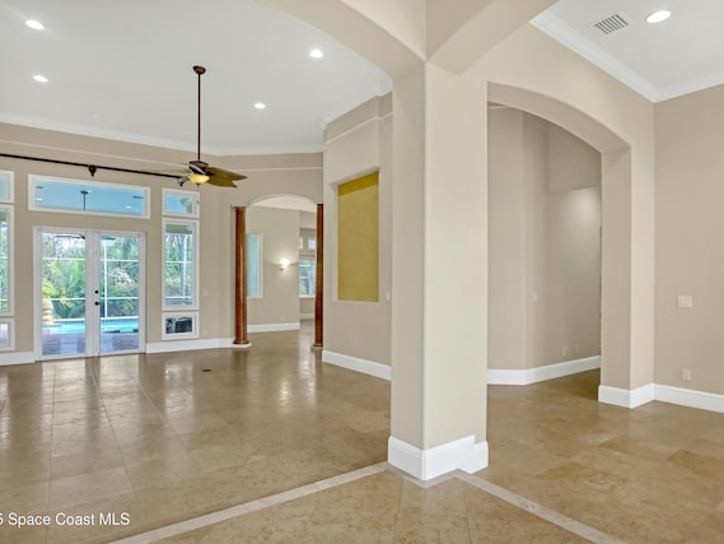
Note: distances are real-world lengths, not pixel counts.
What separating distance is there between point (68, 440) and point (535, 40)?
17.4 ft

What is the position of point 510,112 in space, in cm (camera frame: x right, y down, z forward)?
(202, -216, 596)

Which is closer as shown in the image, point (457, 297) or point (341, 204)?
point (457, 297)

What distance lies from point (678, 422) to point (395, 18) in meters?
4.59

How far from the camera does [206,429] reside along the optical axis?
414cm

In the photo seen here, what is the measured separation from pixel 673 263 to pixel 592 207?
2.12 m

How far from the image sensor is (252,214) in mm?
12357

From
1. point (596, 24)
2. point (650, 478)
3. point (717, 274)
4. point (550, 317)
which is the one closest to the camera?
point (650, 478)

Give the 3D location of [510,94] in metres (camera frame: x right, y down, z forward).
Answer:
(1.26, -1.50, 3.73)

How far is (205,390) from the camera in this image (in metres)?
5.63

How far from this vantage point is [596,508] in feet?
8.86

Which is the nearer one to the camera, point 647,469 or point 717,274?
point 647,469

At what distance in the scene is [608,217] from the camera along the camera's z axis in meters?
5.10

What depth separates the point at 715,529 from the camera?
252 cm

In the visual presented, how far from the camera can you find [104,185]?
7997 millimetres

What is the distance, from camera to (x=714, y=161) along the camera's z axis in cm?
476

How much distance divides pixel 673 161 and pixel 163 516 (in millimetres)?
6020

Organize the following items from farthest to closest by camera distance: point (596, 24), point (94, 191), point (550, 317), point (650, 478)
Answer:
point (94, 191) > point (550, 317) > point (596, 24) > point (650, 478)

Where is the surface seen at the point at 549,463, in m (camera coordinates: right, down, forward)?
(1.44, 1.47, 3.39)

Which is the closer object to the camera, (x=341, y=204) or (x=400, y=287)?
(x=400, y=287)

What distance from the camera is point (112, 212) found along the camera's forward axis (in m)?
8.11

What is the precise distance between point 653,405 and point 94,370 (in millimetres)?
7747

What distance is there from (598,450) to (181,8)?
5437mm
